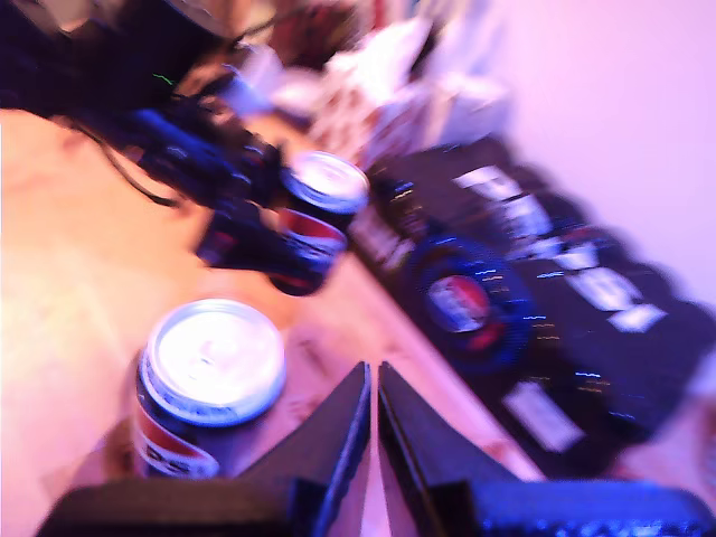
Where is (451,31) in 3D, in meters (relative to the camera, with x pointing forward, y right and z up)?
(0.680, 0.114, 0.320)

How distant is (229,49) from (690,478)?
61.0 centimetres

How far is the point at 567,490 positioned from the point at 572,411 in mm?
434

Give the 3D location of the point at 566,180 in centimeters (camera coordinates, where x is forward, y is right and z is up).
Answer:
(68.0, 26.9, 12.1)

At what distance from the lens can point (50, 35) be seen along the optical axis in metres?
0.277

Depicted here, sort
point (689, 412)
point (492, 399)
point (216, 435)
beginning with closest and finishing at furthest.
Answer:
point (216, 435)
point (492, 399)
point (689, 412)

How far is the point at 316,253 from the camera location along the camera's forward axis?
0.389 metres

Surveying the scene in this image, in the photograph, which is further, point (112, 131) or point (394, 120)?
point (394, 120)

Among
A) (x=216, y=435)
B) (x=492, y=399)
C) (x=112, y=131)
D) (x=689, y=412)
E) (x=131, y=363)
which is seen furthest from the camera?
(x=689, y=412)

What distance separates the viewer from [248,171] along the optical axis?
37.7 centimetres

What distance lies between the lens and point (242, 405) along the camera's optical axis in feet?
0.687

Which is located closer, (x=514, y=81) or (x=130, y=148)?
(x=130, y=148)

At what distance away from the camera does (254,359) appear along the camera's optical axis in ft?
0.726

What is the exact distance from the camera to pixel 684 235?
0.591m

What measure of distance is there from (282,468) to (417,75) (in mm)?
706

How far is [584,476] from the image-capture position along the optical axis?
467mm

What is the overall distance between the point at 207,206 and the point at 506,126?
504 millimetres

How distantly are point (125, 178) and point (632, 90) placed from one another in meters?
0.600

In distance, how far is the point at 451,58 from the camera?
70.2 centimetres

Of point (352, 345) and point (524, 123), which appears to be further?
point (524, 123)

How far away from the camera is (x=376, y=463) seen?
0.453 m

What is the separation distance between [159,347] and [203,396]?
0.030 metres

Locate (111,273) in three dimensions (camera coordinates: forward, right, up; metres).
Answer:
(0.503, -0.251, -0.002)
